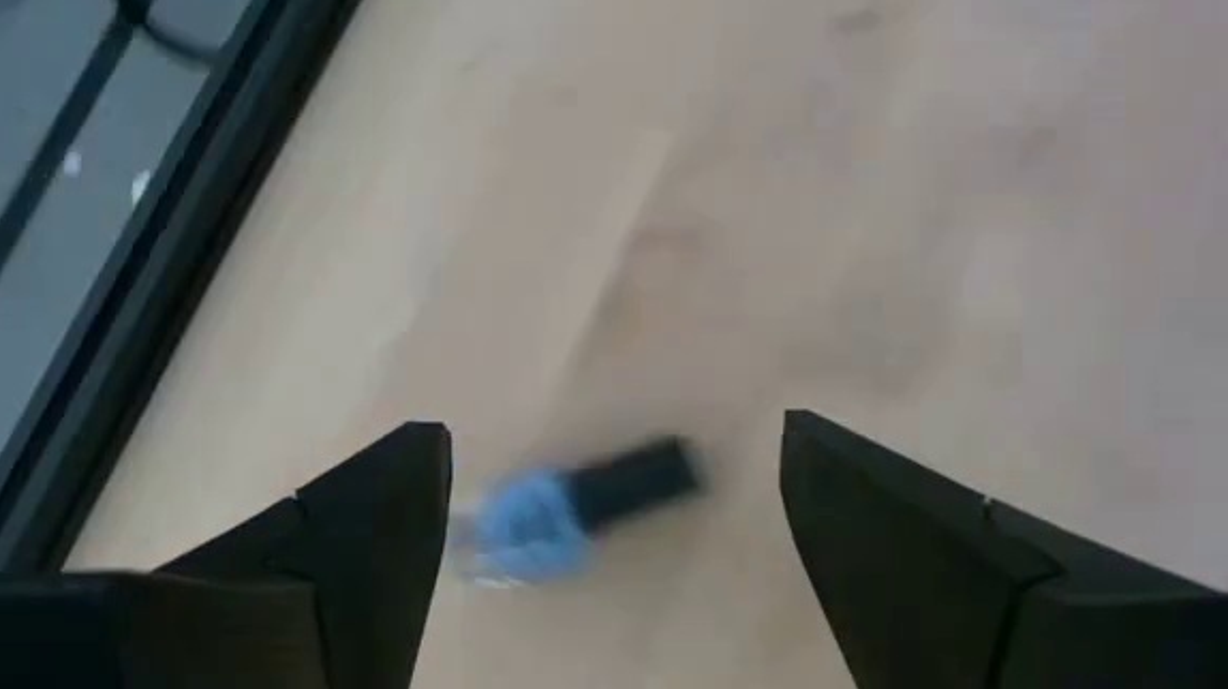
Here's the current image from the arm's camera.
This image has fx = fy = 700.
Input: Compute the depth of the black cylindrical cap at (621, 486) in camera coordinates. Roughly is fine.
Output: 16 centimetres
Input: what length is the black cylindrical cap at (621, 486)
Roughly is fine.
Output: 3 centimetres
